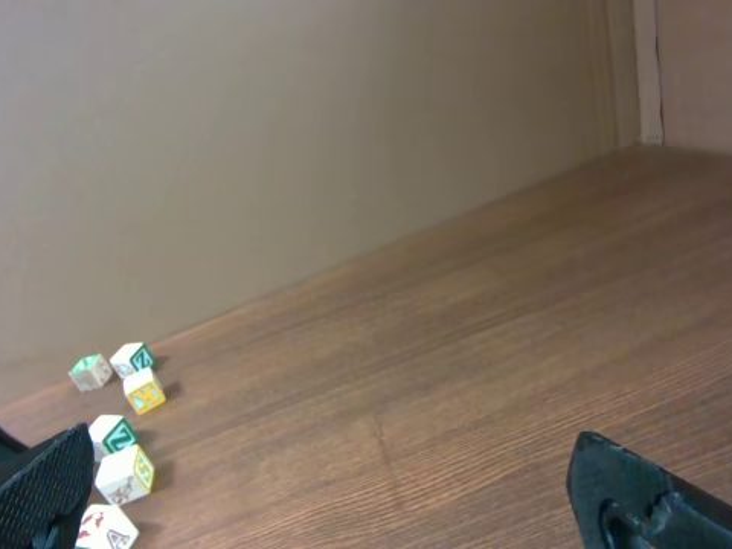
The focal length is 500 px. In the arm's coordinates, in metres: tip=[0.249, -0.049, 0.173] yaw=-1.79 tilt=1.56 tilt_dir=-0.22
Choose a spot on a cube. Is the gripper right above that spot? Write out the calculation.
Cube: at (127, 471)
Spot straight below the gripper: below the picture
Offset right in the picture: about -0.219 m
Offset up in the picture: about 0.200 m
Picture right, in the arm's axes = (cos(yaw), sin(yaw)) = (cos(-1.79), sin(-1.79)) = (-0.217, -0.976)
Picture up, in the arm's axes = (-sin(yaw), cos(yaw)) = (0.976, -0.217)
Move = offset right * picture right + offset up * picture up = -0.219 * (-0.217, -0.976) + 0.200 * (0.976, -0.217) = (0.243, 0.170) m
New position = tip + move = (0.249, -0.049) + (0.243, 0.170) = (0.492, 0.121) m
Distance to move = sqrt(0.243^2 + 0.170^2) = 0.297 m
Lined up (within 0.02 m)? 0.297 >= 0.02, so no
